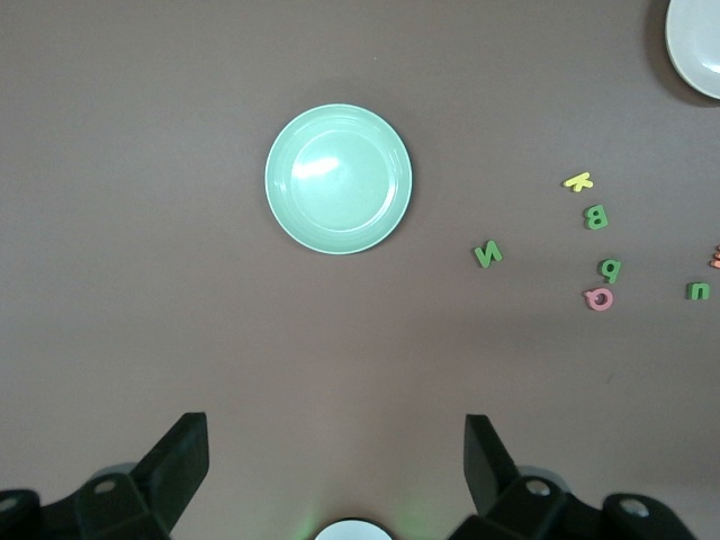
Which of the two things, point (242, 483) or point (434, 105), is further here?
point (242, 483)

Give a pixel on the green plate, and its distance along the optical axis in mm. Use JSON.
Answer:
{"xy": [338, 178], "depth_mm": 609}

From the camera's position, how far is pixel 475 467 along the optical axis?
13.8 centimetres

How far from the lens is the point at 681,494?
26.45 inches

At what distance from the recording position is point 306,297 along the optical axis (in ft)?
2.12

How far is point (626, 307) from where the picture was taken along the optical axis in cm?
62.5

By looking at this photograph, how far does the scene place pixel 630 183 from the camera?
59.6 centimetres

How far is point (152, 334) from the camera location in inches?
26.24

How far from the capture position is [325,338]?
2.147ft

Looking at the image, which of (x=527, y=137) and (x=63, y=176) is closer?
(x=527, y=137)

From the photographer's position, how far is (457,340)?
0.65m

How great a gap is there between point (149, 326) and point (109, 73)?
0.37m

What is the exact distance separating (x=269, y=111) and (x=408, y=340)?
38.2cm

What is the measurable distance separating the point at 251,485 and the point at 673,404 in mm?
665

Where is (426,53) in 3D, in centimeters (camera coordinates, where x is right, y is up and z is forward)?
(8.5, 29.6, 58.0)

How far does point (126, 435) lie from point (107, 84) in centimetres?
53.5

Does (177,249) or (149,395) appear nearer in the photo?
(177,249)

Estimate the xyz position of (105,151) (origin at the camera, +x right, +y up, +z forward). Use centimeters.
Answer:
(-37.1, 17.8, 62.2)
